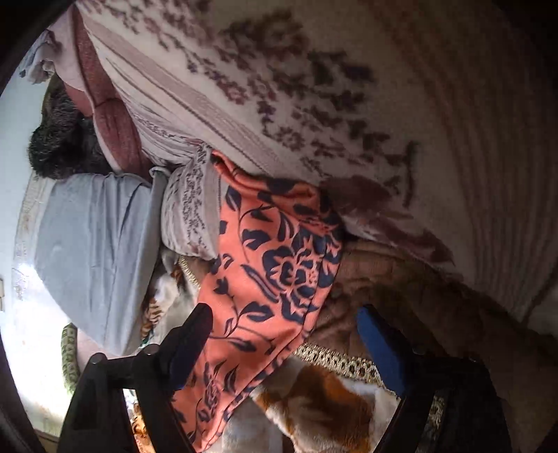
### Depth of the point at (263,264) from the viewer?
approximately 4.6 inches

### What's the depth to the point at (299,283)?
approximately 4.5 inches

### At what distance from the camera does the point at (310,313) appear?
approximately 4.5 inches

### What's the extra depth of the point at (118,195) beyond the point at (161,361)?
approximately 8.0 inches

